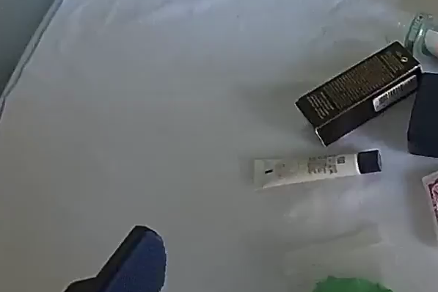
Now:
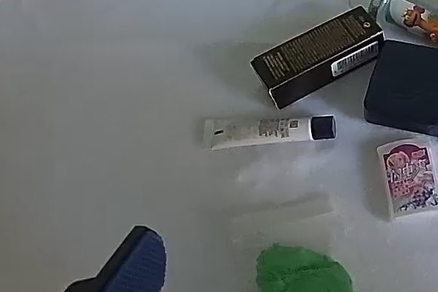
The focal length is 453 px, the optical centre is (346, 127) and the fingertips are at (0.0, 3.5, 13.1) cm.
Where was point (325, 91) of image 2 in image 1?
[369, 127]
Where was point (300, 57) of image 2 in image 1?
[343, 95]
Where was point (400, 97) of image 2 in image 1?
out of view
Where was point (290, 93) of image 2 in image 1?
[336, 130]
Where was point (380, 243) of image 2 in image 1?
[429, 269]
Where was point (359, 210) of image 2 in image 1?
[408, 239]
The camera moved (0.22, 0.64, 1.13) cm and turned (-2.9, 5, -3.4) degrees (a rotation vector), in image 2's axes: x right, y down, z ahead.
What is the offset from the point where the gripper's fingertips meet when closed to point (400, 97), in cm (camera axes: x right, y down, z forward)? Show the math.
Same point in image 1: out of view, so can't triangulate
Depth by eye ≈ 24.7 cm
Right of the camera = (x - centre x) · depth / focal length = (400 - 346) · 24.7 / 453 = 2.9 cm
Down from the camera = (y - centre y) · depth / focal length = (97 - 127) · 24.7 / 453 = -1.6 cm
Offset = (right, down, depth) - fingertips = (2.9, -1.6, 24.7) - (0.0, 3.5, 13.1) = (2.9, -5.1, 11.6) cm
Is that point where the fingertips would close? no
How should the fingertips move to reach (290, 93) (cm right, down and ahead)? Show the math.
Same point in image 1: (336, 130)
Lens distortion: small
Corrected for the turn = (336, 130) rotated by (2.9, -5, 3.4) degrees = (297, 105)
Disparity in y = 105 - 93 = 12 px
Pixels from centre = 105 - 127 = -22 px
Depth = (focal length · move down - pixels from centre · move ahead) / disparity = (453 · 0.64 - (-22) · 1.13) / 12 = (289.92 - (-24.86)) / 12 = 314.78 / 12 = 26.2 cm
Right of the camera = (x - centre x) · depth / focal length = (290 - 346) · 26.2 / 453 = -3.2 cm
Down from the camera = (y - centre y) · depth / focal length = (93 - 127) · 26.2 / 453 = -2.0 cm
Offset = (right, down, depth) - fingertips = (-3.2, -2.0, 26.2) - (0.0, 3.5, 13.1) = (-3.2, -5.5, 13.1) cm
Is that point where the fingertips would close? no
